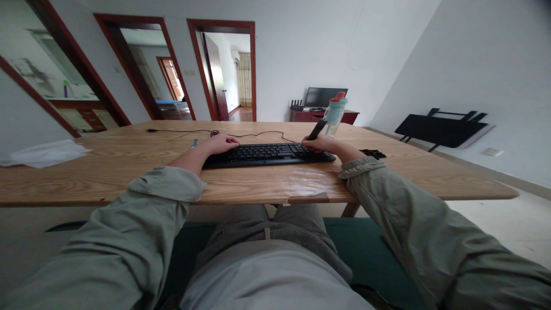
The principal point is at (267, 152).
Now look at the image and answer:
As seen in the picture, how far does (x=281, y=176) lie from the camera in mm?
343

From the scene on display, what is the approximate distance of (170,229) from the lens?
8.11 inches

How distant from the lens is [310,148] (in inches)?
16.90

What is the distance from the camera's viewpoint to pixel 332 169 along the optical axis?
0.376m

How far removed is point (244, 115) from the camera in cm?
556.2

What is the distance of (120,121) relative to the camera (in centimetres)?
218.1

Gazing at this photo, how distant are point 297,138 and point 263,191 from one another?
0.404 m

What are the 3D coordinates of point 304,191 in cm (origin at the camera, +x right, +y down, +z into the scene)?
(8.1, 11.2, 29.0)

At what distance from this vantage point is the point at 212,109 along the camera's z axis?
2628 mm

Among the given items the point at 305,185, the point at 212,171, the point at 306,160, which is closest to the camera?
the point at 305,185

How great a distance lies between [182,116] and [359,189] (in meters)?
5.935

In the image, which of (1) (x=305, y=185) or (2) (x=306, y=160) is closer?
(1) (x=305, y=185)

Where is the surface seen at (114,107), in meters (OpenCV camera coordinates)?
(-2.386, -0.942, 2.082)

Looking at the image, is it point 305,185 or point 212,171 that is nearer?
point 305,185

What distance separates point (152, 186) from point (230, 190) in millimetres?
138

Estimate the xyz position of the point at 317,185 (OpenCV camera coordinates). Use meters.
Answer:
(0.120, 0.101, 0.314)

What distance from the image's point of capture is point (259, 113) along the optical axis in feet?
8.418

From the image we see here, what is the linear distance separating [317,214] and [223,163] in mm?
442

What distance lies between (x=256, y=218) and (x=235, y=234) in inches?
4.10

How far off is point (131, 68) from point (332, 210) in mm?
3424

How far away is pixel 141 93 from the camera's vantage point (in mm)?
2324

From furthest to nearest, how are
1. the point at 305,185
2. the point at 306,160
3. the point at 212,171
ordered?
the point at 306,160 > the point at 212,171 > the point at 305,185
